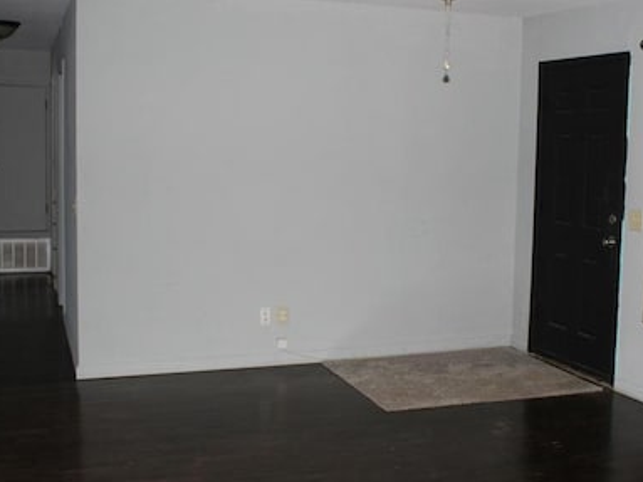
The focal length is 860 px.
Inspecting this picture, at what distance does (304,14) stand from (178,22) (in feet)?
2.74

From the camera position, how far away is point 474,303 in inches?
253

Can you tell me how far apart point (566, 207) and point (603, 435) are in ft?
6.05

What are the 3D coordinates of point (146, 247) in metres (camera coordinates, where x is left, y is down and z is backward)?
(1.12, 0.04, -5.68)

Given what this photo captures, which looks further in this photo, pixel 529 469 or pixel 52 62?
pixel 52 62

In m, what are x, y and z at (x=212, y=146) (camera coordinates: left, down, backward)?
(0.71, -0.62, -5.72)

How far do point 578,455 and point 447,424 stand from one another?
0.78 metres

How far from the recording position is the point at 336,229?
19.8 feet

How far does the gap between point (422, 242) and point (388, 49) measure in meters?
1.41

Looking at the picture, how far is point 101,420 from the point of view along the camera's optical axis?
4802 millimetres

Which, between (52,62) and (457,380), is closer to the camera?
(457,380)

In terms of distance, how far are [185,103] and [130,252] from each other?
1.02 m

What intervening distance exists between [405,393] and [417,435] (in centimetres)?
74

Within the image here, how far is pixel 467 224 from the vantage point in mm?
6351

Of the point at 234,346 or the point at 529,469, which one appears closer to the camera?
the point at 529,469

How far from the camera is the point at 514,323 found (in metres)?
6.49

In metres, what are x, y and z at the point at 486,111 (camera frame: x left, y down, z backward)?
(-1.22, -0.96, -6.29)

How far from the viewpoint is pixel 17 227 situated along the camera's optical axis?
32.9 ft

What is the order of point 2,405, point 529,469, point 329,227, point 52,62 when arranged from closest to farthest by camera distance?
point 529,469 → point 2,405 → point 329,227 → point 52,62

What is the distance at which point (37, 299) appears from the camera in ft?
27.5

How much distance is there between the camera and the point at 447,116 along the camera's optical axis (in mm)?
6206

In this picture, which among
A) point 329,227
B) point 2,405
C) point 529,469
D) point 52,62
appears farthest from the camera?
point 52,62

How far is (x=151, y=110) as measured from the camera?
5585 millimetres
